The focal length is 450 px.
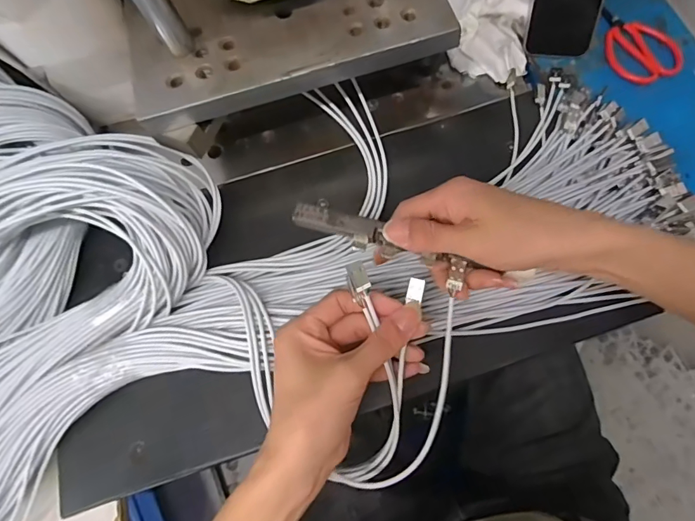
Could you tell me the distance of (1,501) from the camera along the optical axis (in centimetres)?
42.7

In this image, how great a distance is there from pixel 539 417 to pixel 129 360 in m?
0.461

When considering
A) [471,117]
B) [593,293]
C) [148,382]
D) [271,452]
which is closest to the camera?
[271,452]

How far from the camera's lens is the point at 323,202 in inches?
17.88

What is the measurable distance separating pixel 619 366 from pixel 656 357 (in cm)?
12.2

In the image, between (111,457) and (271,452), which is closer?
(271,452)

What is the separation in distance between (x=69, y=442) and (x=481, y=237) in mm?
381

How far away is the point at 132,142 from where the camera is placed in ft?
1.358

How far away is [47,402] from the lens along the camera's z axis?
1.323ft

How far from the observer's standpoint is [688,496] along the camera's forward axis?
83.9 centimetres

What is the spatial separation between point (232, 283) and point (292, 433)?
0.167 m

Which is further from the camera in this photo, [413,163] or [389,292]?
[413,163]

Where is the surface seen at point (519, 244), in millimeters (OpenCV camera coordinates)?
(114, -11, 287)

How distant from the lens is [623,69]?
45.5 cm

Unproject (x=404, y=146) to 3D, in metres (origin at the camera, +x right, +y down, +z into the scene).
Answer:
(0.061, -0.123, 0.461)

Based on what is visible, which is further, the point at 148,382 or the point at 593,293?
the point at 148,382

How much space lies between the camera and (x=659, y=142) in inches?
15.30

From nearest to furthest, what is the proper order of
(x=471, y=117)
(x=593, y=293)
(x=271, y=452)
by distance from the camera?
1. (x=271, y=452)
2. (x=593, y=293)
3. (x=471, y=117)

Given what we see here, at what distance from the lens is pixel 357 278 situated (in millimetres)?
328

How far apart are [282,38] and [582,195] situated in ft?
1.024

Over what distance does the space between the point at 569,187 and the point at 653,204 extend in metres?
0.074

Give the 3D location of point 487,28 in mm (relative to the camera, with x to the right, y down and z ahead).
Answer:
(160, -266, 476)

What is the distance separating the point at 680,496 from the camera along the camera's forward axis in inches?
33.61
